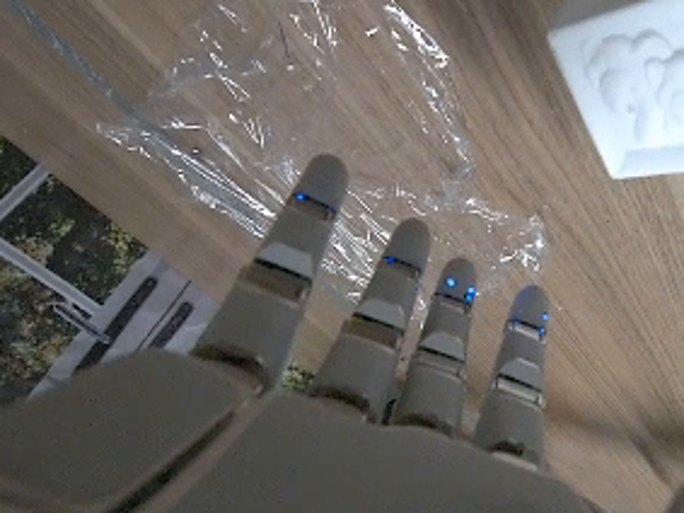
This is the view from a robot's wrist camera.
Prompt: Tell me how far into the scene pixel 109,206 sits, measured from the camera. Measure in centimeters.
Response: That's 66.2 centimeters.

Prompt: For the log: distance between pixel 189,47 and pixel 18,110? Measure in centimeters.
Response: They're about 28.8 centimeters apart.

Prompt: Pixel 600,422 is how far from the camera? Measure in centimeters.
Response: I'd say 44.2 centimeters.

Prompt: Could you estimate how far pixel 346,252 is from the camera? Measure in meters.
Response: Pixel 346,252 sits about 0.447 meters away.

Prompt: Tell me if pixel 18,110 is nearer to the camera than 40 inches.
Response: Yep

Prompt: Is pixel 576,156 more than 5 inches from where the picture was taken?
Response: Yep

